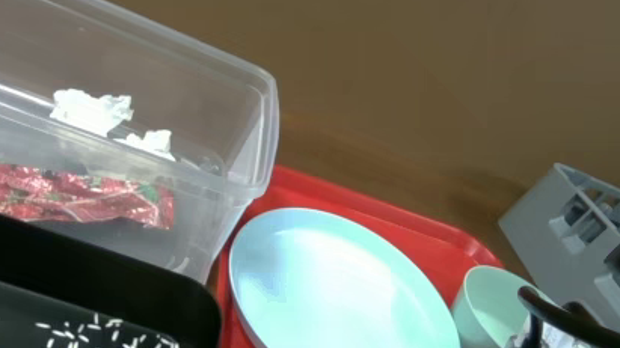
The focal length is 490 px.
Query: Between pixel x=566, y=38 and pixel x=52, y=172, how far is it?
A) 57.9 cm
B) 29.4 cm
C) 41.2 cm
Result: A) 57.9 cm
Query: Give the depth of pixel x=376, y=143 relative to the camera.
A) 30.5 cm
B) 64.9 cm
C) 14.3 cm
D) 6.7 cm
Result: B) 64.9 cm
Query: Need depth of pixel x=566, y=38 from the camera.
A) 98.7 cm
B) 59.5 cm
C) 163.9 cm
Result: B) 59.5 cm
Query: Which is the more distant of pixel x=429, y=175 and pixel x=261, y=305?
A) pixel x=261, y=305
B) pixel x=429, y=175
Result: B) pixel x=429, y=175
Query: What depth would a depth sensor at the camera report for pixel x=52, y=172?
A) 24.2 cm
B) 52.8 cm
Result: A) 24.2 cm
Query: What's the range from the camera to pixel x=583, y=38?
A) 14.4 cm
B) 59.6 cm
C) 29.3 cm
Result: B) 59.6 cm
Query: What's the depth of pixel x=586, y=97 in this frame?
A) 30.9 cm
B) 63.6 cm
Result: B) 63.6 cm
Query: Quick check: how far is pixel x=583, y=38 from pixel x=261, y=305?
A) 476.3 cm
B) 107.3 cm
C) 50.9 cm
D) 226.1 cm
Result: C) 50.9 cm
